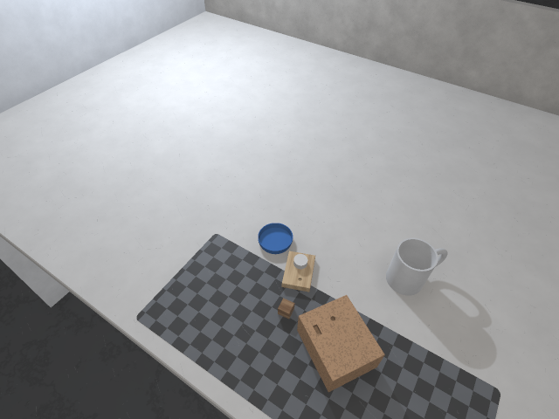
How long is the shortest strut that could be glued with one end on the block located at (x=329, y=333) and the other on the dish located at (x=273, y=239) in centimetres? 14.5
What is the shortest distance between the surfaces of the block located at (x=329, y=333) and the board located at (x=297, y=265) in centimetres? 5.3
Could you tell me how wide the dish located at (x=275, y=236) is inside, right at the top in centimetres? 6.5
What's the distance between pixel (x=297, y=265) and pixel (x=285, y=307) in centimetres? 8.3
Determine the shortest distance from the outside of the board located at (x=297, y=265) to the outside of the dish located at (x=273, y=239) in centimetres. 0.8
